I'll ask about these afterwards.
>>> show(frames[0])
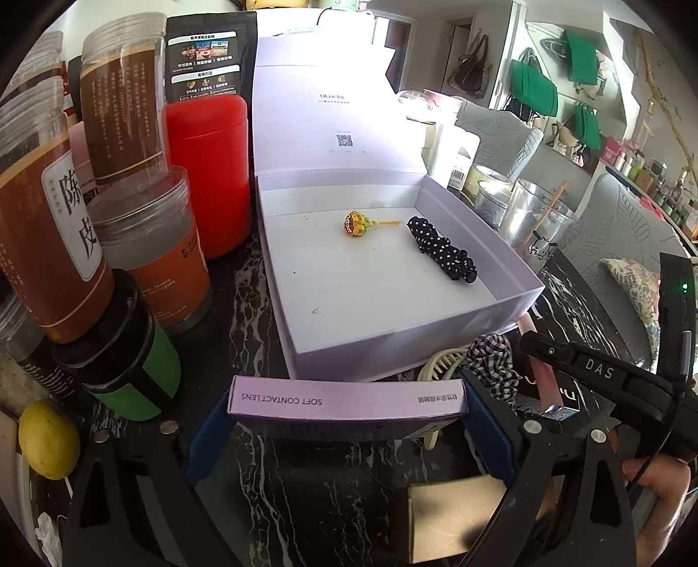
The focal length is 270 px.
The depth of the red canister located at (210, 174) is 181 mm.
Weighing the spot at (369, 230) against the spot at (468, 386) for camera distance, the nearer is the spot at (468, 386).
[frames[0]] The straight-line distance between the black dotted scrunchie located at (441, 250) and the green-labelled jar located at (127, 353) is 281 mm.
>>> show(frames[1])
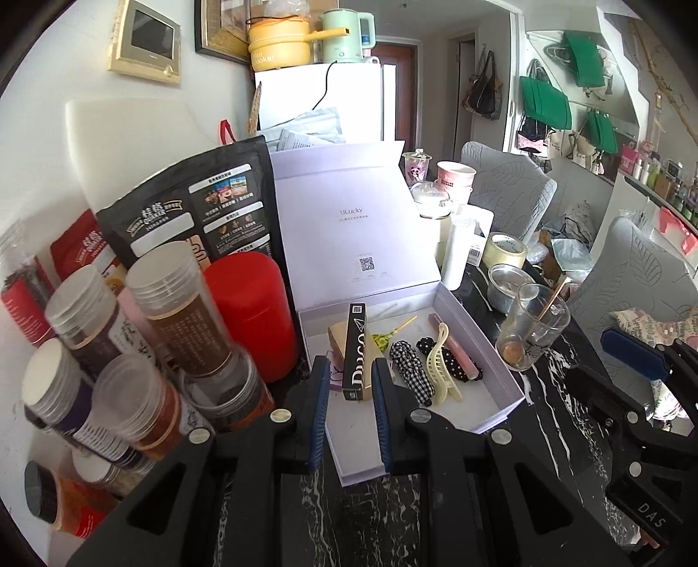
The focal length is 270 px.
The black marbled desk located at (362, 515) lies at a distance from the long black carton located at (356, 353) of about 181 mm.
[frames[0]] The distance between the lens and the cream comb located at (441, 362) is 176 mm.
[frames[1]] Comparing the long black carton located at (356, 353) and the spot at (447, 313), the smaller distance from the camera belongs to the long black carton located at (356, 353).
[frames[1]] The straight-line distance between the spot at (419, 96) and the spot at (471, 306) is 3681 mm.
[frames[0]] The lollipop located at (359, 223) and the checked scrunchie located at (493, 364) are 195 mm apart.
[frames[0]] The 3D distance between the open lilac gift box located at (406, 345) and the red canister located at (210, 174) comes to 197 mm.
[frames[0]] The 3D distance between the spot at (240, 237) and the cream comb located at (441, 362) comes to 216 mm.
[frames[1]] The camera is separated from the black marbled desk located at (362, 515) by 211 mm.
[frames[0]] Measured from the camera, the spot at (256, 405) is 83 mm away.
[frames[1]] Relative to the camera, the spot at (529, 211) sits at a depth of 555 mm.
